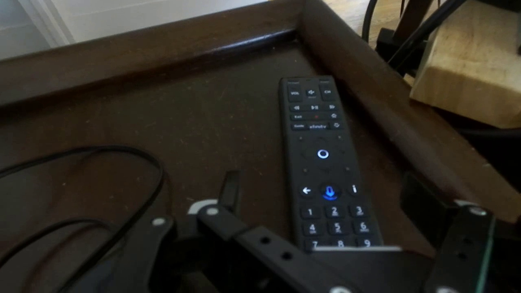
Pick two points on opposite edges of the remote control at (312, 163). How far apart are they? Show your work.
Actual size: about 4.3 cm
Opposite edges: (286, 167), (356, 158)
Size in pixels = sqrt((356 - 286)^2 + (167 - 158)^2) = 71 px
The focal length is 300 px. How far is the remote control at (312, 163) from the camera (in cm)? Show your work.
Distance from the camera = focal length * actual size / size in pixels = 300 * 4.3 / 71 = 18.2 cm
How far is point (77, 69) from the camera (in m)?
0.244
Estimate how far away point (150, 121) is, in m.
0.235
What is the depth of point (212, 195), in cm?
19.7
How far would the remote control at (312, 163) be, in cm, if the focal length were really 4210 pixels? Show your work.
Distance from the camera = focal length * actual size / size in pixels = 4210 * 4.3 / 71 = 255.0 cm
